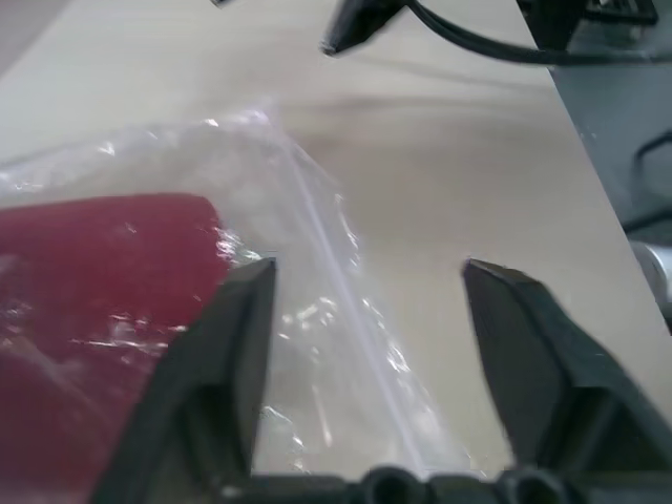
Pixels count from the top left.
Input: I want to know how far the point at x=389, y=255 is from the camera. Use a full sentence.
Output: From where the picture was taken, the point at x=389, y=255 is about 0.171 m away.
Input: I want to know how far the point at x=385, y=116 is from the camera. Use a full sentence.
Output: From where the picture was taken, the point at x=385, y=116 is about 0.219 m away.
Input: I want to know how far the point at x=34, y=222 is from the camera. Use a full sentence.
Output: From where the picture was taken, the point at x=34, y=222 is about 0.133 m away.
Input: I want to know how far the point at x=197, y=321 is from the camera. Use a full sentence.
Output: From where the picture was taken, the point at x=197, y=321 is about 0.071 m away.
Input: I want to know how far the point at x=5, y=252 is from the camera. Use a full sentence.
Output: From where the picture was taken, the point at x=5, y=252 is about 0.126 m away.
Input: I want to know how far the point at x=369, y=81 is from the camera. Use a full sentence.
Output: From where the picture was taken, the point at x=369, y=81 is about 0.234 m away.
